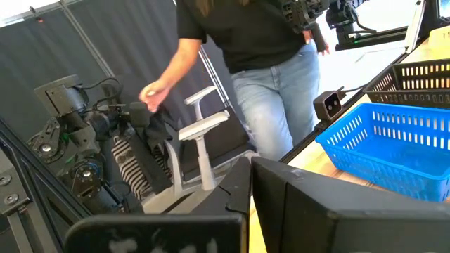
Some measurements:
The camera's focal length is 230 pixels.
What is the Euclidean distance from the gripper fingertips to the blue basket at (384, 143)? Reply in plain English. roughly 31.9 cm
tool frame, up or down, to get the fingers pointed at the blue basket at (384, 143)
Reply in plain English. Go down.
